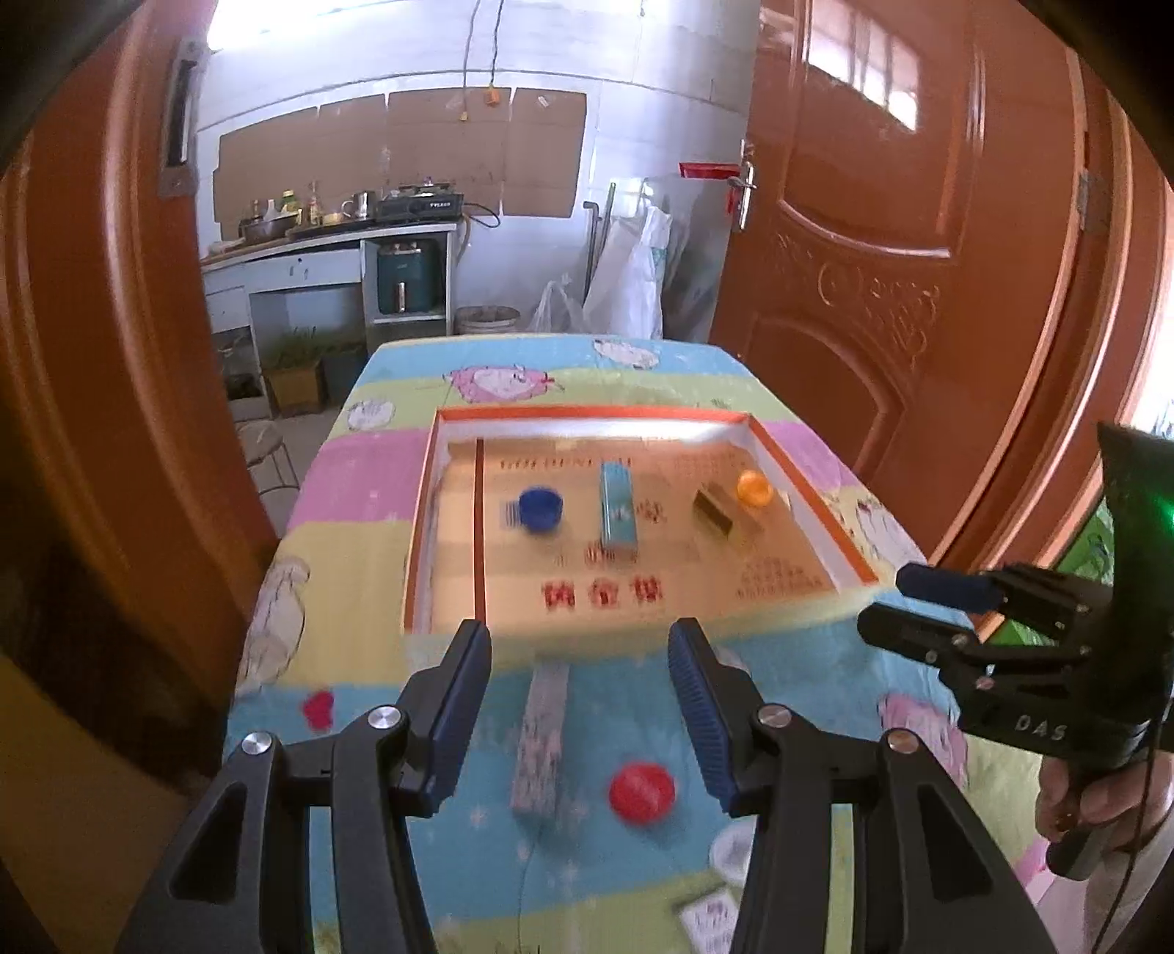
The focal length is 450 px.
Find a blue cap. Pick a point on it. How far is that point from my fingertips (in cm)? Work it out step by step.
Where the fingertips would meet: at (581, 630), depth ≈ 13.1 cm
Blue cap: at (541, 507), depth ≈ 30.3 cm
Forward = object depth - fingertip depth = 30.3 - 13.1 = 17.2 cm
Right of the fingertips ≈ -2.8 cm
Down from the fingertips ≈ -3.8 cm
Total distance = √(forward² + right² + down²) = √(17.2² + (-2.8)² + (-3.8)²) = 17.8 cm
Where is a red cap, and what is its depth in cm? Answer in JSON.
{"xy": [640, 789], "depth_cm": 17.4}
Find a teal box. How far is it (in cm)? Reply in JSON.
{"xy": [616, 505], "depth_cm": 31.5}
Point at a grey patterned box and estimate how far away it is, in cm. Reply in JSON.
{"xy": [541, 734], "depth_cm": 18.7}
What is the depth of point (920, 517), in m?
0.569
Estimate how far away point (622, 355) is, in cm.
59.6
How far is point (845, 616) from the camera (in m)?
0.272
